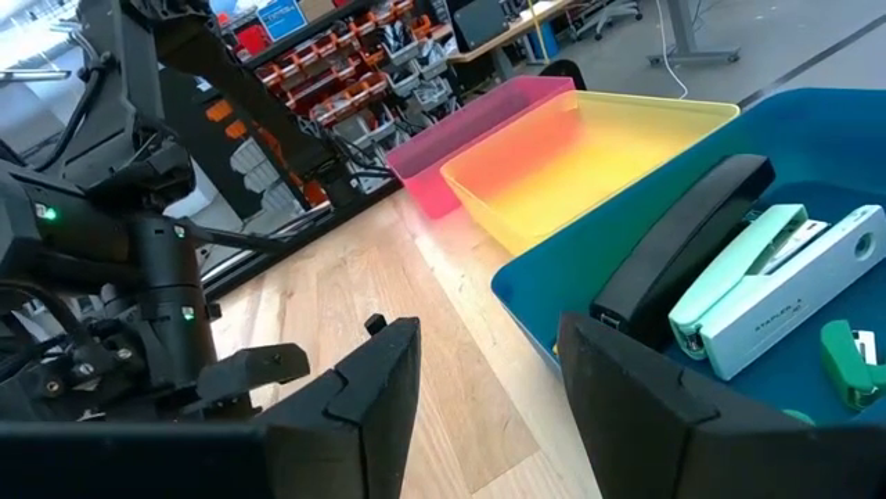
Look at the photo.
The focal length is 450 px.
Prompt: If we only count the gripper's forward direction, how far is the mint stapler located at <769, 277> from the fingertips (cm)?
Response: ~11.9 cm.

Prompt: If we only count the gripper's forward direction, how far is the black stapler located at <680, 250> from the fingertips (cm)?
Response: ~14.9 cm.

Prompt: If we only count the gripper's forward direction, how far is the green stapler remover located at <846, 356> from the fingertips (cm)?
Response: ~7.3 cm.

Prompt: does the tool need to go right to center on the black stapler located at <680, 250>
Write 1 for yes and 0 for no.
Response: 1

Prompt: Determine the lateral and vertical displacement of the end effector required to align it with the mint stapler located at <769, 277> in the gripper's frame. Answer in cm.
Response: 16.1 cm right, 3.9 cm down.

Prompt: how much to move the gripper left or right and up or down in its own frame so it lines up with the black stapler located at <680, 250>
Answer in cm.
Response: 12.7 cm right, 3.4 cm down.

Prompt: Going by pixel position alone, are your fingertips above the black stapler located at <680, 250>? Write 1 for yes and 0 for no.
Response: 0.

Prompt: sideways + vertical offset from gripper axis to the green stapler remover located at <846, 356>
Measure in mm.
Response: 169 mm right, 57 mm down.

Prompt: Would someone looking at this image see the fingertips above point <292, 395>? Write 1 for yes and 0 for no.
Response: 1.

